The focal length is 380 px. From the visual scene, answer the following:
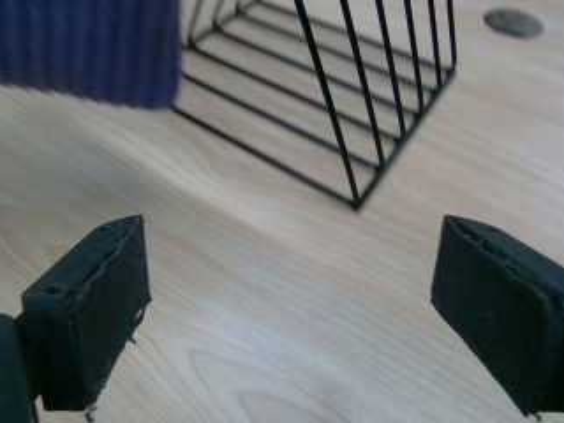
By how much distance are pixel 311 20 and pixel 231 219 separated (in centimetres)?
21.5

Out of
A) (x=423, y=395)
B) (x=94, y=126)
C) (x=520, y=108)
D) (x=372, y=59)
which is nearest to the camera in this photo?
(x=423, y=395)

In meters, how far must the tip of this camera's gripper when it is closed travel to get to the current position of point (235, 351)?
0.086

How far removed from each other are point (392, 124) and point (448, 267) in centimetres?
18.9

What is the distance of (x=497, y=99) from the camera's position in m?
0.286

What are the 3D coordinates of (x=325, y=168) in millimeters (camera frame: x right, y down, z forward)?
(26, -27, 240)

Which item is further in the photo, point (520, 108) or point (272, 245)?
point (520, 108)

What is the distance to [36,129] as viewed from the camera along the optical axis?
25.1 cm

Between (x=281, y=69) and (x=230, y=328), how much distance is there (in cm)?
20.3

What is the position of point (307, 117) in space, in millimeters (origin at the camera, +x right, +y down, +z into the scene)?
(17, -65, 266)

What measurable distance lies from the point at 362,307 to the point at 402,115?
0.425 ft

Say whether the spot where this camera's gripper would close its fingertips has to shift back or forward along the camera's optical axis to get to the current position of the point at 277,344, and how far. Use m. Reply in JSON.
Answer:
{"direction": "forward", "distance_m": 0.065}

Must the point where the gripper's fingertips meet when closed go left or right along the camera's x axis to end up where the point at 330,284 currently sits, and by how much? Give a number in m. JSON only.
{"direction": "right", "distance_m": 0.023}

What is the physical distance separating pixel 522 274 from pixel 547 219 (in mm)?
186

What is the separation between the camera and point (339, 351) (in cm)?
17.7

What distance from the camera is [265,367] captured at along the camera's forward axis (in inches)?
6.74

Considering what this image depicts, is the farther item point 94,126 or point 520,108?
point 520,108

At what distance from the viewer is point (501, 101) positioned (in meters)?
0.285

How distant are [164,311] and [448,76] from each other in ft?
0.857

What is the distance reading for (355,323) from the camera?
18.5 centimetres

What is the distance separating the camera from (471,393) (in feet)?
0.558

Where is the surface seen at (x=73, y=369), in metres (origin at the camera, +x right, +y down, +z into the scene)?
(-0.036, 0.027, 0.062)

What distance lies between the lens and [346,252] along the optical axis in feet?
0.679

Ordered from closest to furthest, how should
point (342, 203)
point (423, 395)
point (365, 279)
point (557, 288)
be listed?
point (557, 288) → point (423, 395) → point (365, 279) → point (342, 203)

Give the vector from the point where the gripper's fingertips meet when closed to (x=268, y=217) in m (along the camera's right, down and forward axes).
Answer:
(-0.010, -0.005, 0.105)

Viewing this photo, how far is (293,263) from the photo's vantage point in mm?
202
